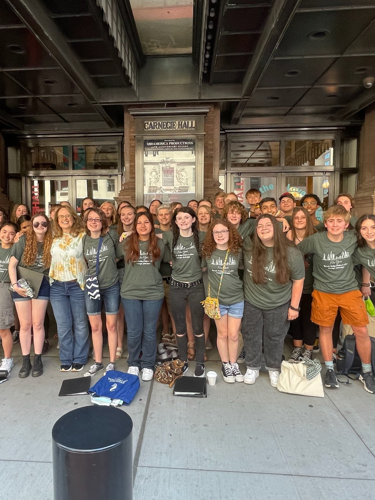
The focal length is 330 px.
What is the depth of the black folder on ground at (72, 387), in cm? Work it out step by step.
Edges: (60, 387), (90, 385)
Physical size ≈ 31.6 cm
Size in the image = √((90 - 60)² + (387 - 385)²) = 30 px
Distance = focal length × physical size / size in the image = 330 × 31.6 / 30 = 347.6 cm
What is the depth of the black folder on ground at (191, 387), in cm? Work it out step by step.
Edges: (173, 385), (206, 387)
Physical size ≈ 33.9 cm
Size in the image = √((206 - 173)² + (387 - 385)²) = 33 px
Distance = focal length × physical size / size in the image = 330 × 33.9 / 33 = 339.0 cm
